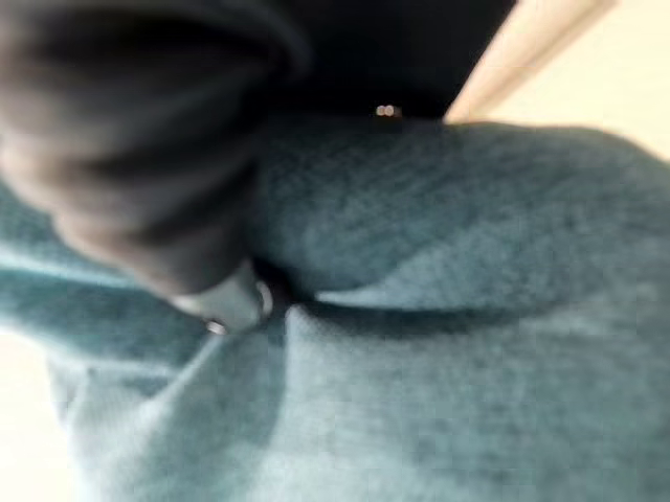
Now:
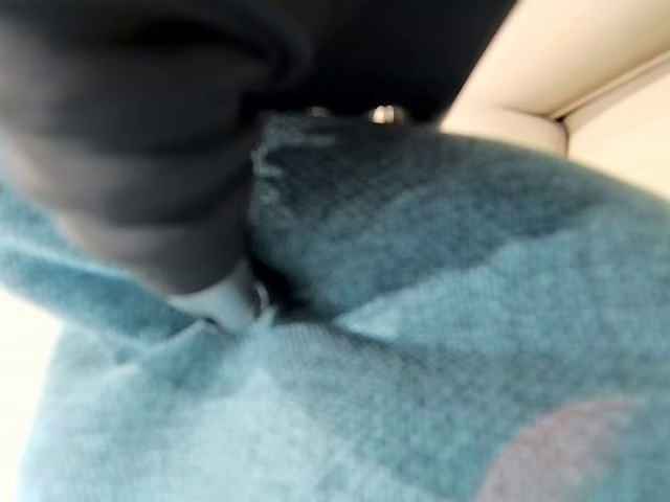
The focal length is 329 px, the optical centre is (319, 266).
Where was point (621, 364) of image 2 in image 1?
out of view
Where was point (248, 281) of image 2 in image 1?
on the gripper
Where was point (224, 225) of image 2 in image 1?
on the gripper
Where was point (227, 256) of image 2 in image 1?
on the gripper
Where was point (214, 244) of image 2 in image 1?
on the gripper
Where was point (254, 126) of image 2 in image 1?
on the gripper
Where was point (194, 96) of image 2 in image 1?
on the gripper
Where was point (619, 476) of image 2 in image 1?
out of view
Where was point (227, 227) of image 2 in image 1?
on the gripper
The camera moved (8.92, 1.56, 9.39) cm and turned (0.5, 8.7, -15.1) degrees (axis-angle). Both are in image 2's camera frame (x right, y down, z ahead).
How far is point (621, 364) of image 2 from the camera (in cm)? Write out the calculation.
In image 1: out of view, so can't triangulate
Estimated depth ≈ 6.3 cm
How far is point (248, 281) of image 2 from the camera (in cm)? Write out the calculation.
In image 1: it moves with the camera, so can't triangulate
Estimated depth ≈ 8.1 cm
